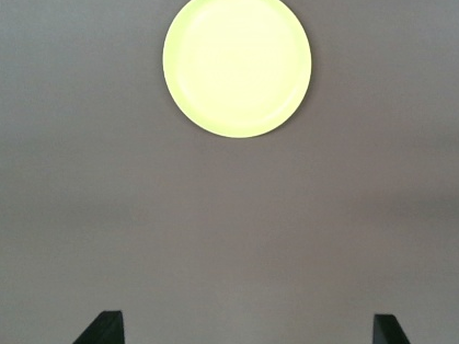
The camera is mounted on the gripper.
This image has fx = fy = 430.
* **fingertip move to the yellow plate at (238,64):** 4.0 centimetres to the left; 15.1 centimetres up; 39.8 centimetres forward.
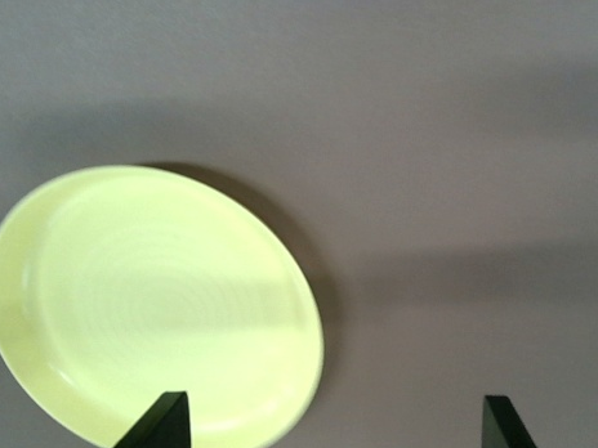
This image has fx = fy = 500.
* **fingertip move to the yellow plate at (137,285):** 11.9 centimetres to the left; 1.4 centimetres up; 11.3 centimetres forward.
